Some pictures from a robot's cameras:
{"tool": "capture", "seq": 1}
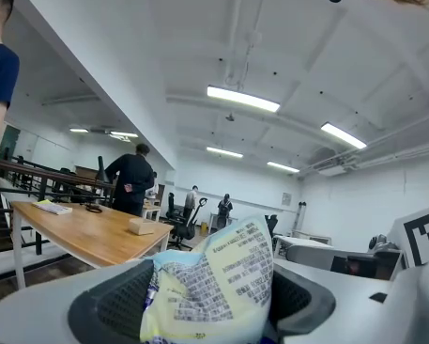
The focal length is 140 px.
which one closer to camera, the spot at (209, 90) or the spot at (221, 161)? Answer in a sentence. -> Looking at the spot at (209, 90) and the spot at (221, 161), what sits nearer the lens is the spot at (209, 90).
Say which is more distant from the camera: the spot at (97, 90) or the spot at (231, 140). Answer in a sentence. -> From the camera's viewpoint, the farther of the spot at (97, 90) and the spot at (231, 140) is the spot at (231, 140).
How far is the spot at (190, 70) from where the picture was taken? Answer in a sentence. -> As far as I can tell, the spot at (190, 70) is 2.67 m from the camera.
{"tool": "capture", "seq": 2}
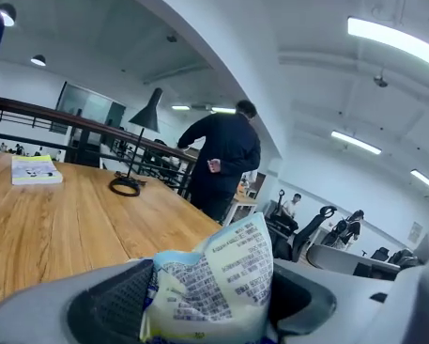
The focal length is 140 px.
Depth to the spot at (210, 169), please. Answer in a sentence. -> The spot at (210, 169) has a depth from the camera of 1.15 m.
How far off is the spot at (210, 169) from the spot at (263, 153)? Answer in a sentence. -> The real-world distance between the spot at (263, 153) and the spot at (210, 169) is approximately 4.00 m.
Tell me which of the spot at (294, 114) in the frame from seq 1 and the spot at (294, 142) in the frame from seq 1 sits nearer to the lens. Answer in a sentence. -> Of the spot at (294, 114) in the frame from seq 1 and the spot at (294, 142) in the frame from seq 1, the shallower in depth is the spot at (294, 114) in the frame from seq 1.
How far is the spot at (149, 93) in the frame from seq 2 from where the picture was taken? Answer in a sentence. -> The distance between the lens and the spot at (149, 93) in the frame from seq 2 is 5.73 m.
